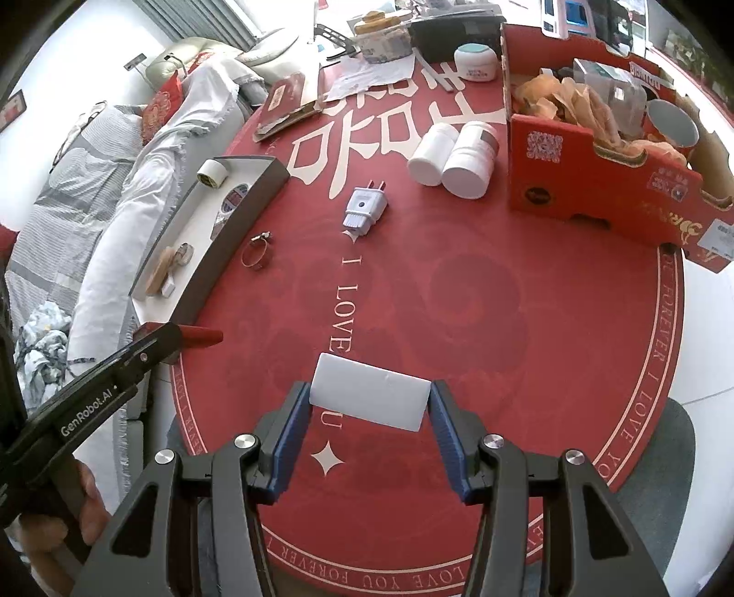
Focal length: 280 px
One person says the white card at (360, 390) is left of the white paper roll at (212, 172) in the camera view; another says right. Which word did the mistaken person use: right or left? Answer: Left.
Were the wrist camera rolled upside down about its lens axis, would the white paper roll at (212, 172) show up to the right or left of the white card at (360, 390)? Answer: Right.
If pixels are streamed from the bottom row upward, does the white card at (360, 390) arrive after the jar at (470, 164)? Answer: No.
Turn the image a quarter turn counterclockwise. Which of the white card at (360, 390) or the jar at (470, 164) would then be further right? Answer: The white card.
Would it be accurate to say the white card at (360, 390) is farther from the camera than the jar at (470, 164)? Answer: No.
